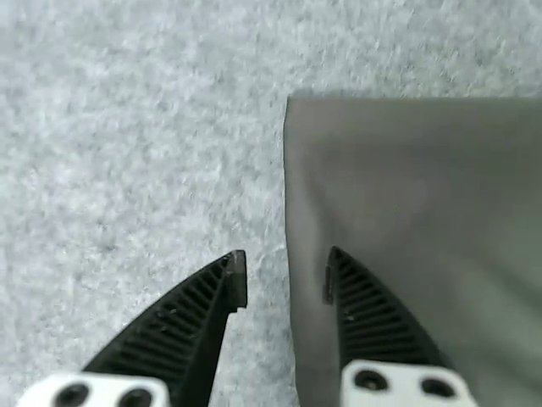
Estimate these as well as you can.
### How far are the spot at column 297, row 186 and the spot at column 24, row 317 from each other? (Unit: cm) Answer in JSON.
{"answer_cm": 15.2}

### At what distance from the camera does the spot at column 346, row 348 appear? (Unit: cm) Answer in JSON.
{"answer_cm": 8.6}

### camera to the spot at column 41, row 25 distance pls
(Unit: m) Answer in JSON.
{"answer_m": 0.155}

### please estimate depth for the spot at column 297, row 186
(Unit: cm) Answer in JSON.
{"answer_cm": 17.6}

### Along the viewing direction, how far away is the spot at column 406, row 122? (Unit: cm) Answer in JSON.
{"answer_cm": 16.7}

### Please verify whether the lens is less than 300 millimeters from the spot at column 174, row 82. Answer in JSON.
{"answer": true}

